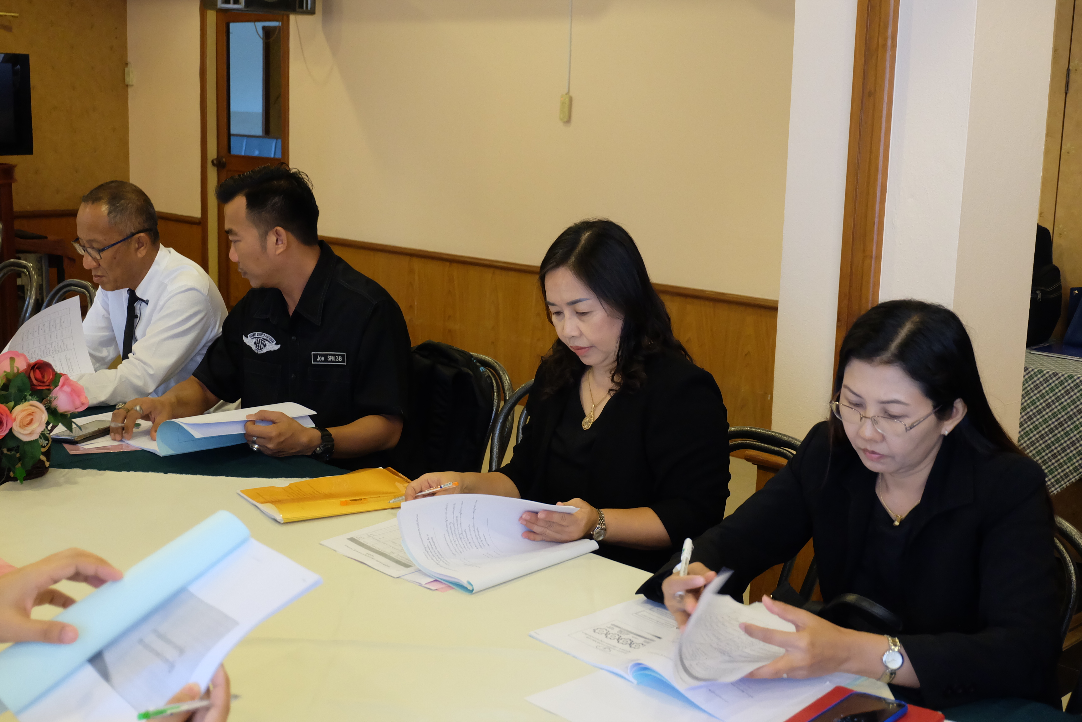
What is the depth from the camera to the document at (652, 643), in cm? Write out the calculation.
Opposite edges: (530, 632), (889, 695)
Actual span across the line of sight ≈ 45.4 cm
Span in pixels = √((889 - 530)² + (695 - 632)²) = 364 px
Focal length ≈ 1320 px
Depth = focal length · actual span / span in pixels = 1320 · 45.4 / 364 = 164.6 cm
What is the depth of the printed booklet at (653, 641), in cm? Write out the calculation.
Opposite edges: (531, 634), (888, 695)
Actual span across the line of sight ≈ 45.1 cm
Span in pixels = √((888 - 531)² + (695 - 634)²) = 362 px
Depth = focal length · actual span / span in pixels = 1320 · 45.1 / 362 = 164.5 cm
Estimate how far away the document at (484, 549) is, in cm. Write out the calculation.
Opposite edges: (402, 543), (597, 543)
Actual span across the line of sight ≈ 29.8 cm
Span in pixels = 597 - 402 = 195 px
Depth = focal length · actual span / span in pixels = 1320 · 29.8 / 195 = 201.7 cm
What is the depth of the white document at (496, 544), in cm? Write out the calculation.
Opposite edges: (402, 542), (597, 543)
Actual span across the line of sight ≈ 29.9 cm
Span in pixels = √((597 - 402)² + (543 - 542)²) = 195 px
Depth = focal length · actual span / span in pixels = 1320 · 29.9 / 195 = 202.4 cm
